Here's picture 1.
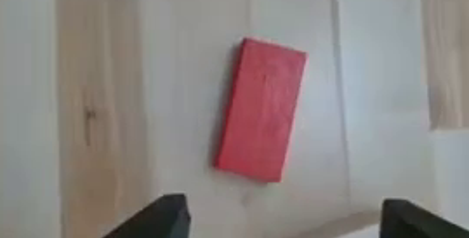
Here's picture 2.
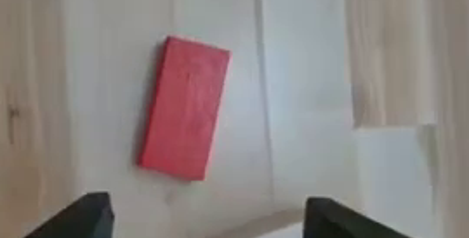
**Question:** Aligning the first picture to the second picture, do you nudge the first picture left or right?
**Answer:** Left

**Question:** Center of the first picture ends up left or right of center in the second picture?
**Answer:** Left

